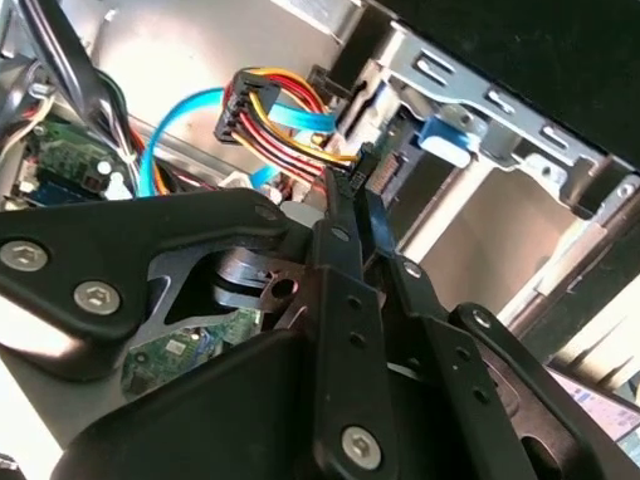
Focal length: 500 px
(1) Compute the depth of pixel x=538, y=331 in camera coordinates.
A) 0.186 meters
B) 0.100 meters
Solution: A)
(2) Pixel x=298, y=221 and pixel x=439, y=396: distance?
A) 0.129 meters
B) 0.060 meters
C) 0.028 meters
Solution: B)
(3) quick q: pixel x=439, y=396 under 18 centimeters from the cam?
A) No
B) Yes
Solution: B)
